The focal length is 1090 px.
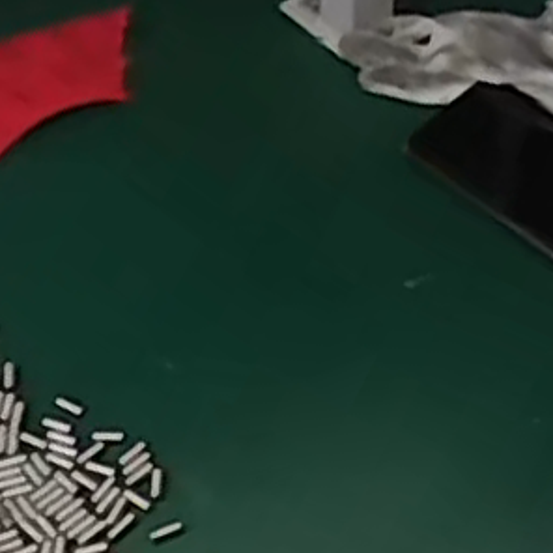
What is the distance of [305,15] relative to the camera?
0.644 metres

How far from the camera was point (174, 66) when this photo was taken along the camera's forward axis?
24.48 inches

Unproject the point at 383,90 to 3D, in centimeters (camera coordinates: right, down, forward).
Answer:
(5.9, -10.1, 60.7)

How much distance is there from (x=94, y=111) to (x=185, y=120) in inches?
1.94

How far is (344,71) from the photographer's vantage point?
2.012 feet

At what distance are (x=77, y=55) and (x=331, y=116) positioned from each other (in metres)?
0.139

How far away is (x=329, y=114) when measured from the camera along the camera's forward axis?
60.5 centimetres

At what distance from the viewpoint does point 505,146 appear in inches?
24.18

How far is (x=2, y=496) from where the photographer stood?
0.466 metres

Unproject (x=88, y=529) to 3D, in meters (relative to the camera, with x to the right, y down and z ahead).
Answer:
(-0.078, 0.105, 0.454)

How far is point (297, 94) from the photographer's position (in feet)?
2.018

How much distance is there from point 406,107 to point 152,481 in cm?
25.3

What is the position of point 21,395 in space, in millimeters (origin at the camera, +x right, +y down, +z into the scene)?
(-113, 53, 494)

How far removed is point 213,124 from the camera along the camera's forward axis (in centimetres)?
61.6

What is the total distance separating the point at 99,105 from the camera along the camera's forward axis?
0.613 metres
